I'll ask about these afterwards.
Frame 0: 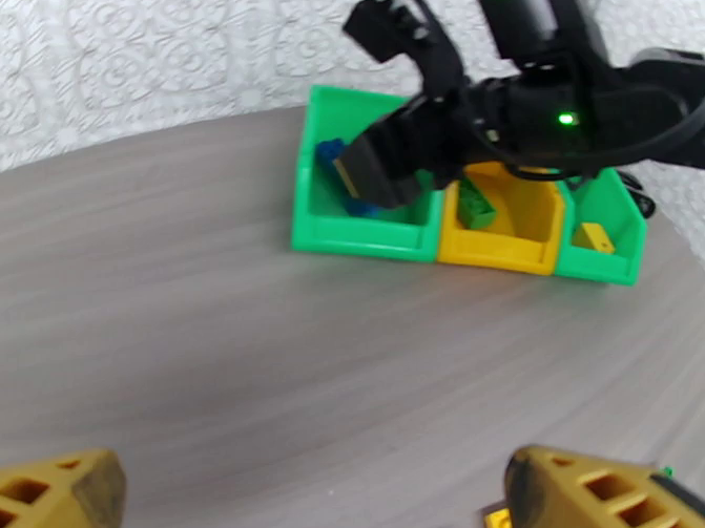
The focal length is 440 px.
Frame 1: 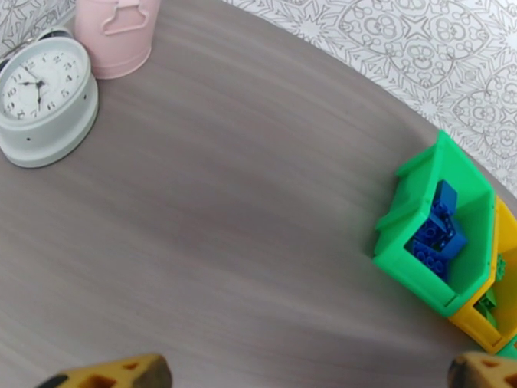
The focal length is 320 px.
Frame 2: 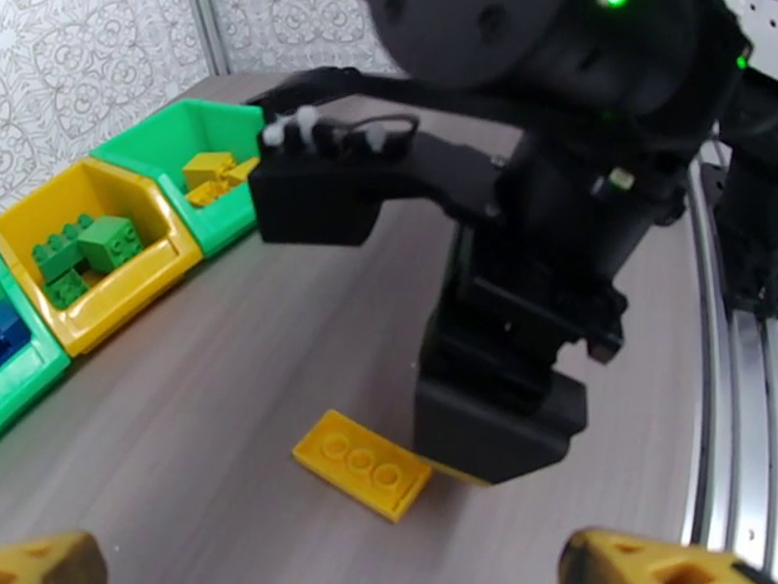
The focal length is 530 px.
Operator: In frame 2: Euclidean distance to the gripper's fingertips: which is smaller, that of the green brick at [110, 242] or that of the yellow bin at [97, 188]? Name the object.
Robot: the green brick
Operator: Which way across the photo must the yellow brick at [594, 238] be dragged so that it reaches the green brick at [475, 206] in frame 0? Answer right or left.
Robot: left
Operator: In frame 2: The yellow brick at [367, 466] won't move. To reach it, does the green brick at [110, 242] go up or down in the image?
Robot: down
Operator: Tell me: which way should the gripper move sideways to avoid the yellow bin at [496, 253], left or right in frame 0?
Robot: left
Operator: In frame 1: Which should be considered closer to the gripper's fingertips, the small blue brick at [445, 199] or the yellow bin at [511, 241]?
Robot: the small blue brick
